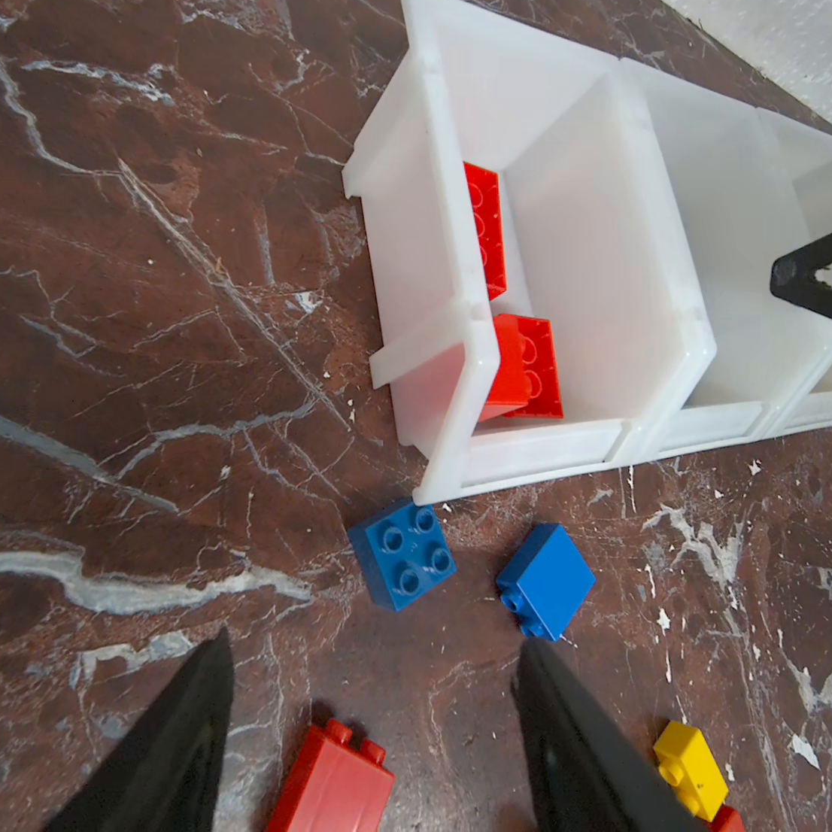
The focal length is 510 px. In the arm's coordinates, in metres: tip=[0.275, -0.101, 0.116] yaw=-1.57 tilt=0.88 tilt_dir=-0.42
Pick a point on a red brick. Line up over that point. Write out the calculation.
Red brick: at (329, 781)
Spot straight below the gripper: (239, 615)
Gap right in the image ~ 0.031 m
Gap up in the image ~ -0.049 m
Image right, in the arm's axes = (cos(yaw), sin(yaw)) = (cos(-1.57), sin(-1.57)) = (0.001, -1.000)
Image up, in the arm's axes = (-sin(yaw), cos(yaw)) = (1.000, 0.001)
Move = gap right * image right + gap up * image up = 0.031 * (0.001, -1.000) + (-0.049) * (1.000, 0.001) = (-0.049, -0.031) m
New position = tip + move = (0.275, -0.101) + (-0.049, -0.031) = (0.226, -0.132) m
Length of the move = sqrt((-0.049)**2 + (-0.031)**2) = 0.058 m
Lined up before the move (within 0.02 m)? 0.058 >= 0.02, so no
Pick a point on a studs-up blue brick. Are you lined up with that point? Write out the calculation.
Studs-up blue brick: at (401, 555)
Spot straight below the gripper: (239, 615)
Gap right in the image ~ 0.057 m
Gap up in the image ~ 0.019 m
Image right, in the arm's axes = (cos(yaw), sin(yaw)) = (cos(-1.57), sin(-1.57)) = (0.001, -1.000)
Image up, in the arm's axes = (-sin(yaw), cos(yaw)) = (1.000, 0.001)
Move = gap right * image right + gap up * image up = 0.057 * (0.001, -1.000) + 0.019 * (1.000, 0.001) = (0.019, -0.057) m
New position = tip + move = (0.275, -0.101) + (0.019, -0.057) = (0.294, -0.158) m
Length of the move = sqrt(0.019**2 + (-0.057)**2) = 0.060 m
Lined up (within 0.02 m)? 0.060 >= 0.02, so no
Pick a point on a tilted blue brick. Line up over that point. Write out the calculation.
Tilted blue brick: at (544, 581)
Spot straight below the gripper: (239, 615)
Gap right in the image ~ 0.133 m
Gap up in the image ~ 0.008 m
Image right, in the arm's axes = (cos(yaw), sin(yaw)) = (cos(-1.57), sin(-1.57)) = (0.001, -1.000)
Image up, in the arm's axes = (-sin(yaw), cos(yaw)) = (1.000, 0.001)
Move = gap right * image right + gap up * image up = 0.133 * (0.001, -1.000) + 0.008 * (1.000, 0.001) = (0.008, -0.133) m
New position = tip + move = (0.275, -0.101) + (0.008, -0.133) = (0.283, -0.234) m
Length of the move = sqrt(0.008**2 + (-0.133)**2) = 0.133 m
Lined up before the move (within 0.02 m)? 0.133 >= 0.02, so no
